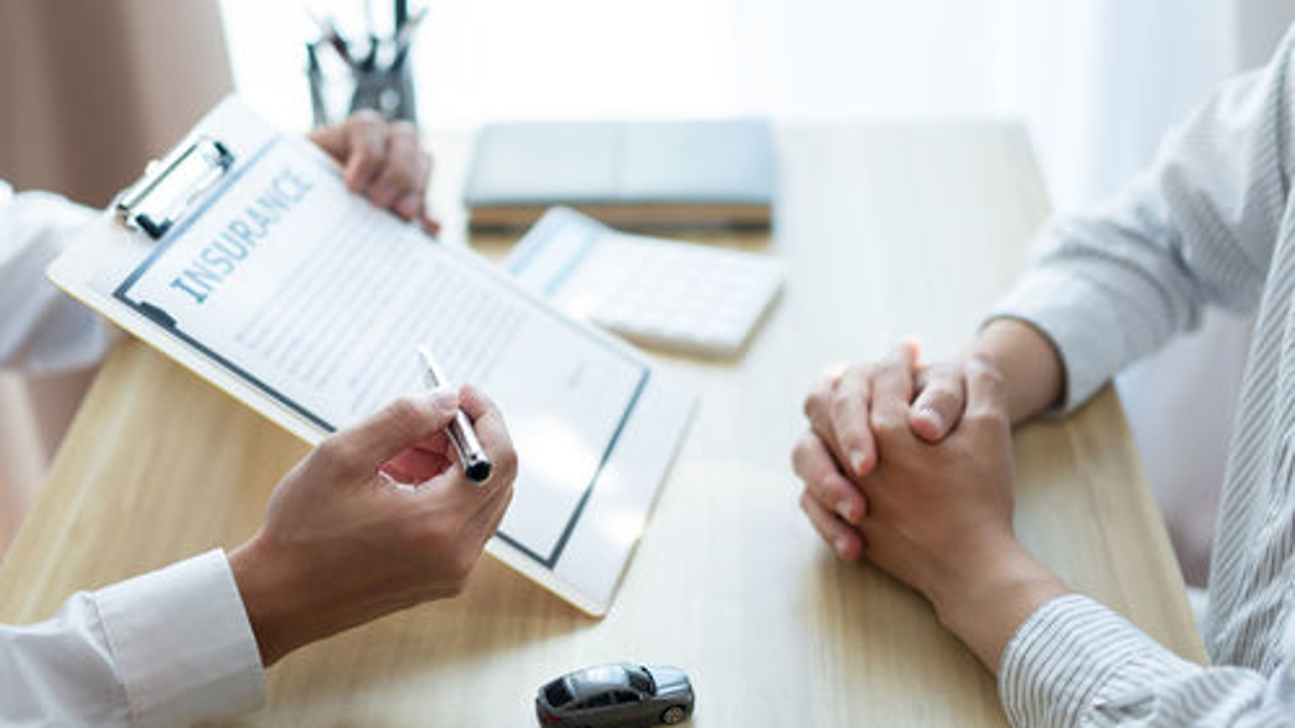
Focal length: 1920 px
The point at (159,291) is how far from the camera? 94.7 centimetres.
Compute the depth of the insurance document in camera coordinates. 101.6 centimetres.
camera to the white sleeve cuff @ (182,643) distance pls 89.0 centimetres.
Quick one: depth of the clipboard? 101.0 centimetres.
